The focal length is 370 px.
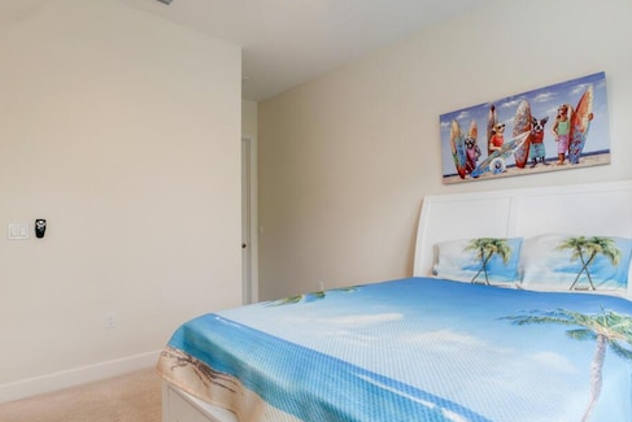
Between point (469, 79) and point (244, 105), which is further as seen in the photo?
point (244, 105)

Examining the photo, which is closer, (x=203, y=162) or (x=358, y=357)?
(x=358, y=357)

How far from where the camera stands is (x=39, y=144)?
8.84ft

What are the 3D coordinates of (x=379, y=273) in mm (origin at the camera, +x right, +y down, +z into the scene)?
(642, 626, 3699)

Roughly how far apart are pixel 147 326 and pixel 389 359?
2.63 m

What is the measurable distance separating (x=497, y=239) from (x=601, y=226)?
61 centimetres

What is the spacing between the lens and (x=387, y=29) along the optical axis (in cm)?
333

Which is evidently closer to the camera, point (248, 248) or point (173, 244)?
point (173, 244)

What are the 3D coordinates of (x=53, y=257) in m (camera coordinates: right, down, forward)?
(-1.82, 0.33, 2.72)

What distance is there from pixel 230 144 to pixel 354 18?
1.58 m

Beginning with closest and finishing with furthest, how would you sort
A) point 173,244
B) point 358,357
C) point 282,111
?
point 358,357
point 173,244
point 282,111

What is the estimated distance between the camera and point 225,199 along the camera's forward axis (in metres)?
3.61

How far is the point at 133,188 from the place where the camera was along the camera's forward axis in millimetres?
3084

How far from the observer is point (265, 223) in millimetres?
5128

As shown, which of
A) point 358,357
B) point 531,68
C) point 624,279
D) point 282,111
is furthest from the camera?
point 282,111

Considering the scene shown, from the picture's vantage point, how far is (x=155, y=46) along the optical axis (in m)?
3.24

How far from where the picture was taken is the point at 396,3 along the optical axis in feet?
9.68

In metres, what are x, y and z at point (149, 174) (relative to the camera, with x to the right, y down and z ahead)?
(-1.36, -0.29, 3.17)

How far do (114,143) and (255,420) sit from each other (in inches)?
102

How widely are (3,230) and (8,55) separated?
3.75ft

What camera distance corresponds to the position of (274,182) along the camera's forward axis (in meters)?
5.02

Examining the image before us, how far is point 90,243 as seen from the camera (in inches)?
113

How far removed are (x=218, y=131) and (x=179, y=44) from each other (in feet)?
2.55
